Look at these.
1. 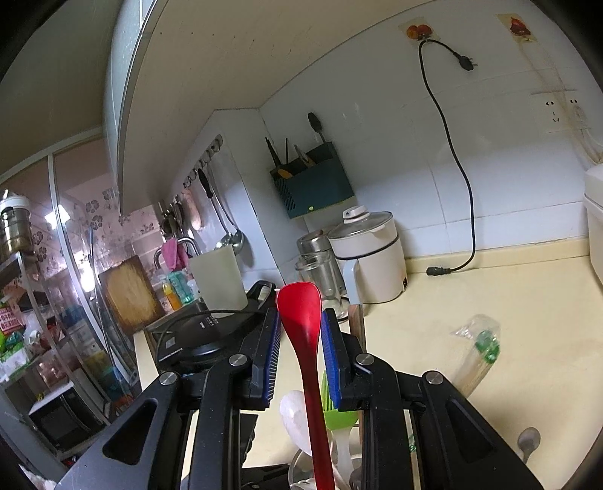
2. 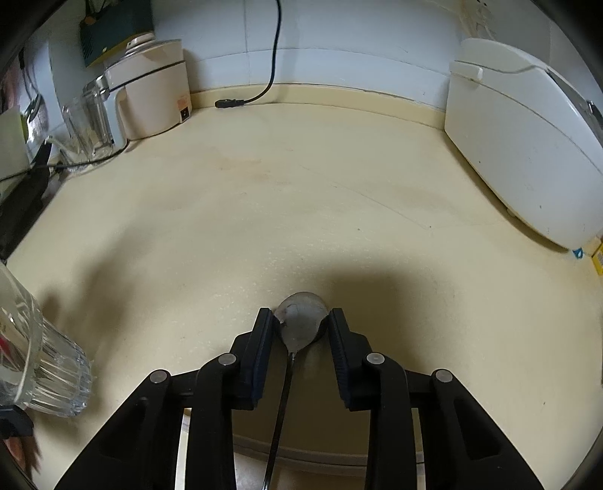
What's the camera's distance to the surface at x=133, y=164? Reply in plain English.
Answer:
Around 27.8 cm.
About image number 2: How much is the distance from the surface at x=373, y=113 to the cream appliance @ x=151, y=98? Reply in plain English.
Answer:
About 42.5 cm.
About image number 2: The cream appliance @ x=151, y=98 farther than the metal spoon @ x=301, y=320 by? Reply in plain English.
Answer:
Estimated 16.2 cm.
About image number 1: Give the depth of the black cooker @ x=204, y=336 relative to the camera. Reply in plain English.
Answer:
That's 47.7 cm.
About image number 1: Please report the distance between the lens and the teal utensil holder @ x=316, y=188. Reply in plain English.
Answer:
It's about 60.7 cm away.
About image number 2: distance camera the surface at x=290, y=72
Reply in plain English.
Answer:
I'd say 35.2 cm.
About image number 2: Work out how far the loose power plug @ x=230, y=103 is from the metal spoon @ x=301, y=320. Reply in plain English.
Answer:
Straight line: 47.1 cm.
